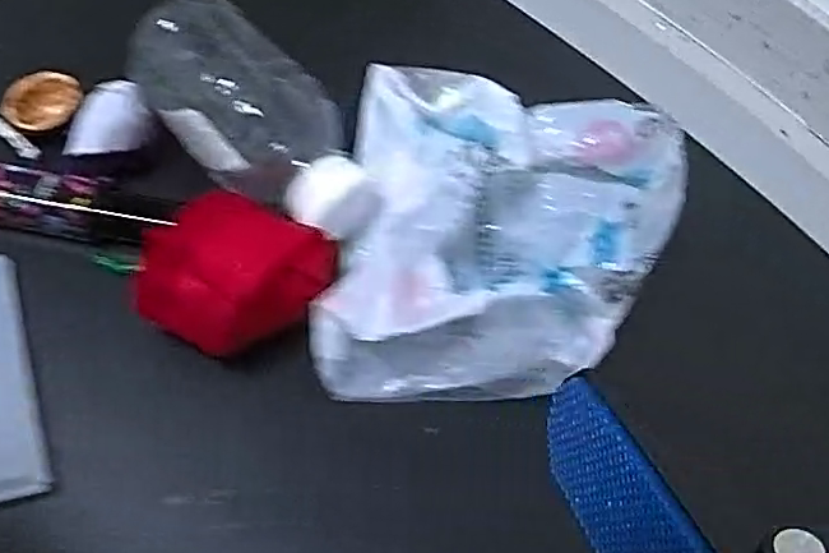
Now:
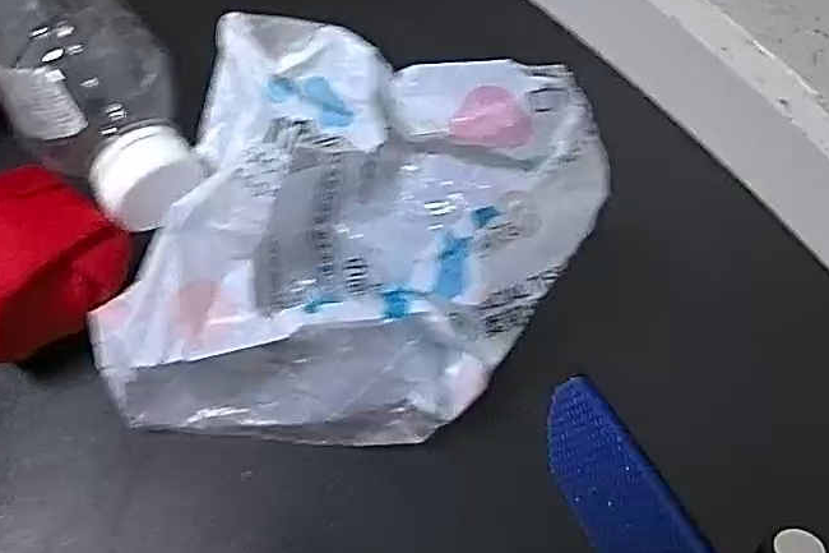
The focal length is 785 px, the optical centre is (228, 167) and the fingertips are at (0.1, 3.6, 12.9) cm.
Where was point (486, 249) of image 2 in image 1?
[630, 230]
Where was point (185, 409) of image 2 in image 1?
[380, 380]
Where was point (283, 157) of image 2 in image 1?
[471, 172]
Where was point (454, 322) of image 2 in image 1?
[596, 291]
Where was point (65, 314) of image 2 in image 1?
[287, 308]
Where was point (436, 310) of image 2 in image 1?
[584, 283]
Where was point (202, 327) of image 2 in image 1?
[414, 306]
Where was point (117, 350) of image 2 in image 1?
[341, 331]
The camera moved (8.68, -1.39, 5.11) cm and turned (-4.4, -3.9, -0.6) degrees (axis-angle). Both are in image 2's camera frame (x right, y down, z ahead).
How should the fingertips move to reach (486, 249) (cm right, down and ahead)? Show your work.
In image 1: (630, 230)
Lens distortion: too large to triangulate
Estimated depth ≈ 17.4 cm
Right of the camera ≈ 6.0 cm
Down from the camera ≈ 1.9 cm
From the fingertips = (right, down, depth) - fingertips = (6.0, 1.9, 17.4) - (0.1, 3.6, 12.9) = (5.9, -1.7, 4.5) cm
Between the fingers? no
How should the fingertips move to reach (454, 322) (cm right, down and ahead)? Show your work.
In image 1: (596, 291)
Lens distortion: too large to triangulate
Estimated depth ≈ 19.6 cm
Right of the camera ≈ 5.9 cm
Down from the camera ≈ 4.0 cm
From the fingertips = (right, down, depth) - fingertips = (5.9, 4.0, 19.6) - (0.1, 3.6, 12.9) = (5.8, 0.4, 6.7) cm
Between the fingers? no
